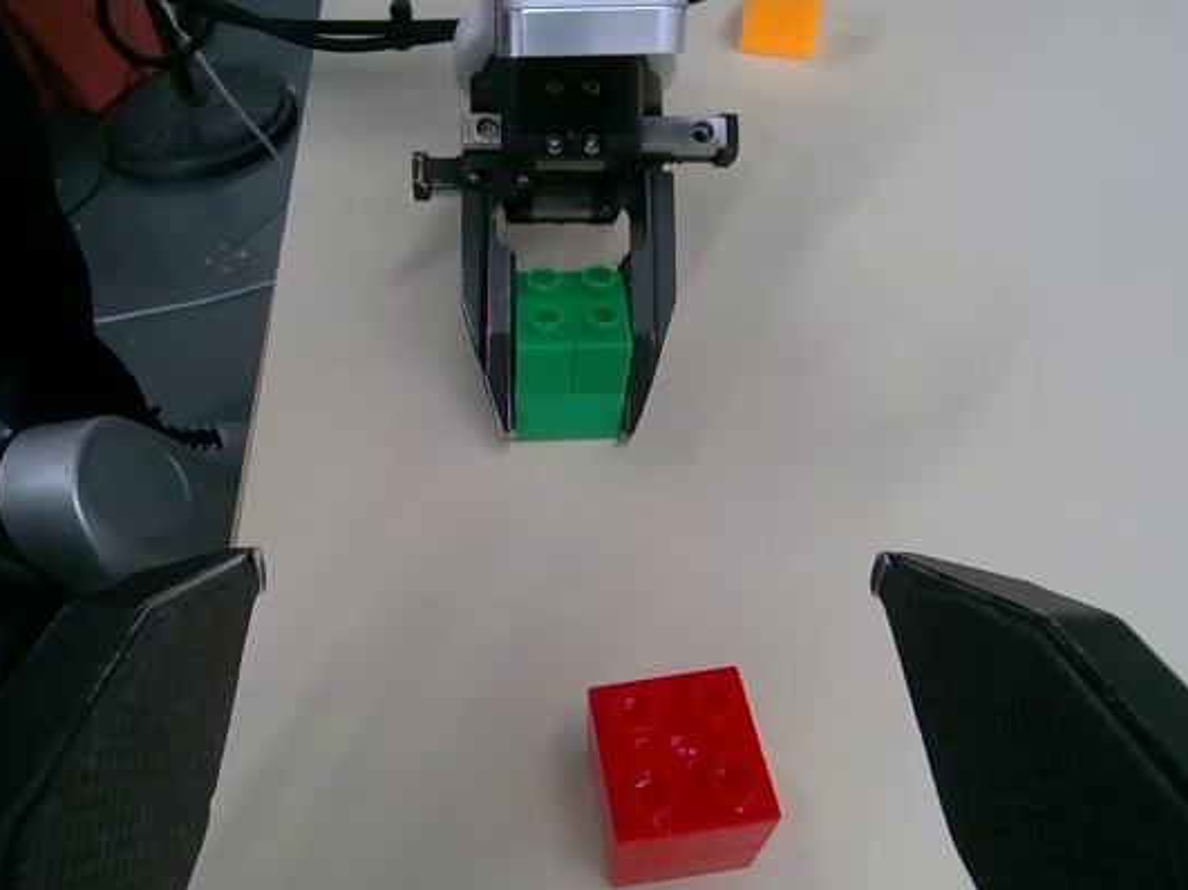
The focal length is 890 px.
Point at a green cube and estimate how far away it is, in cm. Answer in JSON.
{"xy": [569, 349], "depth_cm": 22.1}
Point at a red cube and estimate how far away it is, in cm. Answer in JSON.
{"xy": [685, 772], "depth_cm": 15.6}
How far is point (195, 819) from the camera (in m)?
0.080
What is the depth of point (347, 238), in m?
0.313
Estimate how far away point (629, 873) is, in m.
0.168
